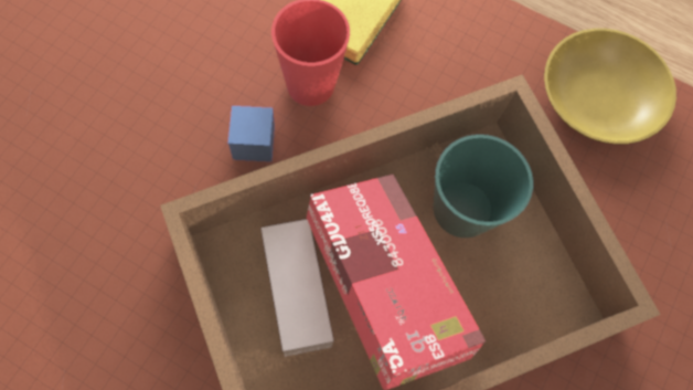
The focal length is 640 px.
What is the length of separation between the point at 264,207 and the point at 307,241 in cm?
7.7

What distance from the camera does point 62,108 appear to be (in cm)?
70.0

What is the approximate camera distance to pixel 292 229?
0.617m

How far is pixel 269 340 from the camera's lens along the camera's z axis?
0.622 metres

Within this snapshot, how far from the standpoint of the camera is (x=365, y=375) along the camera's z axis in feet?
2.022

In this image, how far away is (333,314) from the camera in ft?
2.083

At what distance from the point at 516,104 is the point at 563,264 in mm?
170

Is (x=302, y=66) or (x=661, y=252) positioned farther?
(x=661, y=252)

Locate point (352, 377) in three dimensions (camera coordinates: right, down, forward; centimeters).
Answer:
(0.6, 17.5, 61.5)

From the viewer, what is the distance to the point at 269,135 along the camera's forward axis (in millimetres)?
656

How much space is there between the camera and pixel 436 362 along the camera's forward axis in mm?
527

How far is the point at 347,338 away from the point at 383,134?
0.665ft

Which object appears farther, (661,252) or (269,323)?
(661,252)

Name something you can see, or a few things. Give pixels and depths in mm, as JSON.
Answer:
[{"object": "box", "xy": [392, 281], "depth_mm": 553}, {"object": "block", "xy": [252, 134], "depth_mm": 655}, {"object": "sponge", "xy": [364, 2], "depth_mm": 738}]

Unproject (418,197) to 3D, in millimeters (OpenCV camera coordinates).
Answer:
(76, 3, 684)

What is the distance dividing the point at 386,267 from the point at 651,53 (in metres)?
0.410

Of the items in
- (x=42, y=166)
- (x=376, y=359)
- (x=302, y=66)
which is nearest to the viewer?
(x=376, y=359)

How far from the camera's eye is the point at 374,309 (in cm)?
53.4
